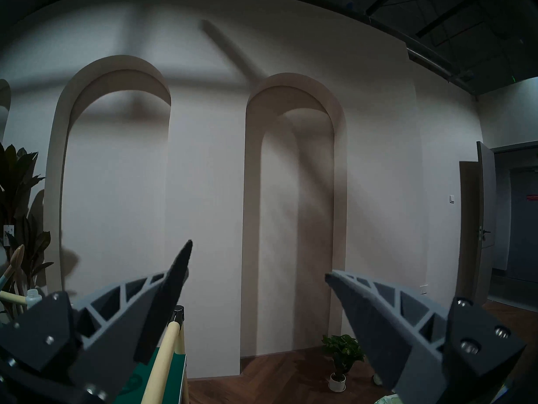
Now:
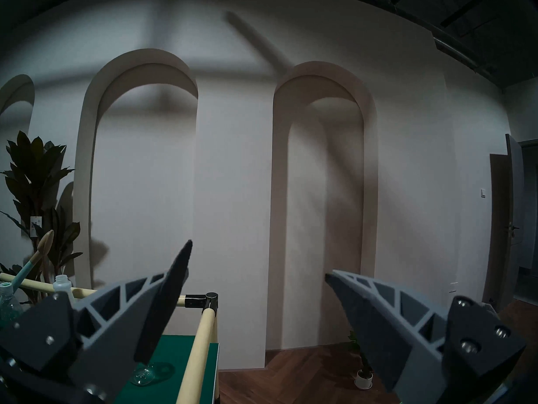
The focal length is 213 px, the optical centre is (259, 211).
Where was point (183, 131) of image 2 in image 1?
[156, 138]
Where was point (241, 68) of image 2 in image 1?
[214, 77]
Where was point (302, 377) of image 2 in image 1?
[277, 382]
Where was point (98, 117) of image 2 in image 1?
[70, 124]
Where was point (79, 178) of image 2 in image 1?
[50, 186]
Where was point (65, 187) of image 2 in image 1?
[36, 195]
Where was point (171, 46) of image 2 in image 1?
[146, 53]
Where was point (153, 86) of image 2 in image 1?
[126, 93]
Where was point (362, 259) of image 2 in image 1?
[333, 265]
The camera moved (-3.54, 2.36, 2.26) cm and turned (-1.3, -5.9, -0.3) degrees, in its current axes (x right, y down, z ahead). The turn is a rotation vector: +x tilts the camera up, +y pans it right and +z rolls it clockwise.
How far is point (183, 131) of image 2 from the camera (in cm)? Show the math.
In image 1: (156, 138)
Lens distortion: small
With the camera's turn undone = (156, 138) rotated by (1.3, 5.9, 0.3) degrees = (182, 135)
Parallax in y = 135 - 131 = 4 px, too small to triangulate
Estimated depth ≈ 149.8 cm
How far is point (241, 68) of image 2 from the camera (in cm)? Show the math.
In image 1: (214, 77)
Lens distortion: too large to triangulate
Estimated depth ≈ 136.1 cm
